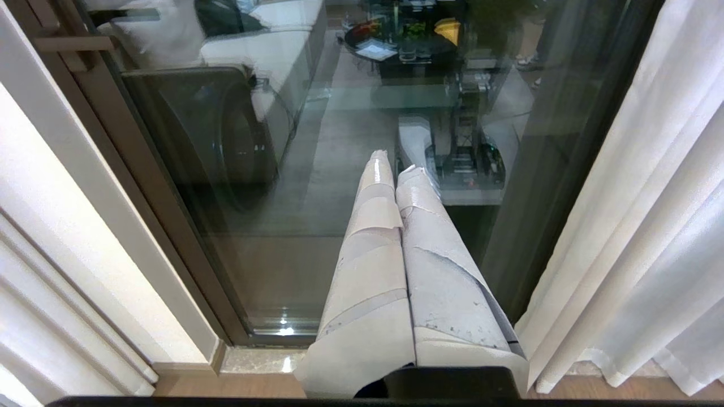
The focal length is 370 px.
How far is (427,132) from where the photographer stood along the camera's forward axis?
72.7cm

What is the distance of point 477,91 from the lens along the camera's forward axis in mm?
658

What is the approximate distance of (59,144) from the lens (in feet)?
2.126

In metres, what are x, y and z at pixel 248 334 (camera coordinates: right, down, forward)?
(-0.402, 0.430, 1.297)

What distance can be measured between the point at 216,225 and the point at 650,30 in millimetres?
947

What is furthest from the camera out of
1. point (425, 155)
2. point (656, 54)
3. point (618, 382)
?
point (618, 382)

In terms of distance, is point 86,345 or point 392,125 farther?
point 86,345

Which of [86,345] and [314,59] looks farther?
[86,345]

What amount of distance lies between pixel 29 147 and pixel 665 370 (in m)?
1.673

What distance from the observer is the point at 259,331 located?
131.2cm

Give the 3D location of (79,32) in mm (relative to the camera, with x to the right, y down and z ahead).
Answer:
(-462, -294, 595)

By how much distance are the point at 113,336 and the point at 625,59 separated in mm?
1389

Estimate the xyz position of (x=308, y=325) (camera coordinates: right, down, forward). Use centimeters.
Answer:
(-18.8, 39.7, 128.7)

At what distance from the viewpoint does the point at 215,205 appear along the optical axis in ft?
2.914

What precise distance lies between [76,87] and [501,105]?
75.5 centimetres

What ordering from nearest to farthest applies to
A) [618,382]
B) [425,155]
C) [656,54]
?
[656,54] → [425,155] → [618,382]

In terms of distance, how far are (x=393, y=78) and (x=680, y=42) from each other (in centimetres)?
41.8

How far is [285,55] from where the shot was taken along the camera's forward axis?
2.079ft

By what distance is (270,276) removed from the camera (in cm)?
109.6

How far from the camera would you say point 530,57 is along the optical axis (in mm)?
607

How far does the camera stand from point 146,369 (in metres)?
1.215

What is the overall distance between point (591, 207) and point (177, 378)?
4.507 feet

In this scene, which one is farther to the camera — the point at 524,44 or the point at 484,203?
the point at 484,203
